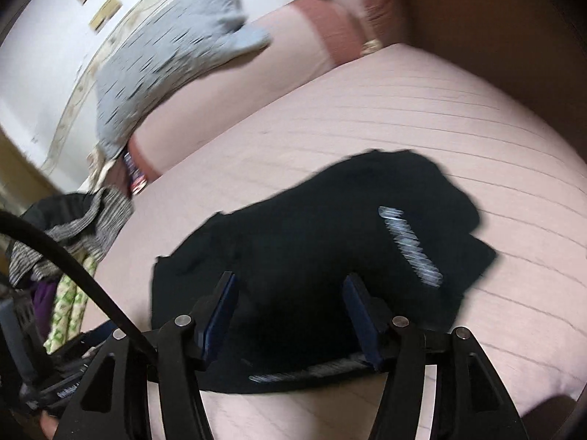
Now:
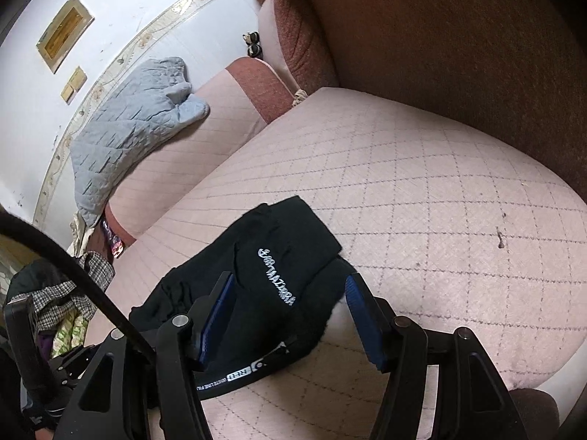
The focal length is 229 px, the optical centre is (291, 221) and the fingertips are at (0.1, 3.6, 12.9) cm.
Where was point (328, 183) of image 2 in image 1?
[437, 144]
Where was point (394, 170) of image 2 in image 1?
[500, 149]
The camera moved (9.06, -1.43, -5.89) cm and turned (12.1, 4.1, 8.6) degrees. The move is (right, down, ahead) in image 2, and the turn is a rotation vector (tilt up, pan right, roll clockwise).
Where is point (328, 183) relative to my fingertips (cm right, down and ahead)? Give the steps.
In image 1: (437, 144)
Lens distortion: too large to triangulate
Estimated depth ≈ 35.1 cm
Right of the camera ≈ 5.9 cm
Down from the camera ≈ -5.9 cm
From the fingertips = (right, down, depth) - fingertips = (5.9, -5.9, 35.1) - (0.1, 3.6, 12.9) = (5.8, -9.5, 22.2) cm
Between the fingers? no
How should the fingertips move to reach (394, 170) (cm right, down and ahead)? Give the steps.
In image 1: (500, 149)
Lens distortion: too large to triangulate
Estimated depth ≈ 29.8 cm
Right of the camera ≈ 14.8 cm
Down from the camera ≈ -7.3 cm
From the fingertips = (right, down, depth) - fingertips = (14.8, -7.3, 29.8) - (0.1, 3.6, 12.9) = (14.7, -10.9, 16.9) cm
Between the fingers? no
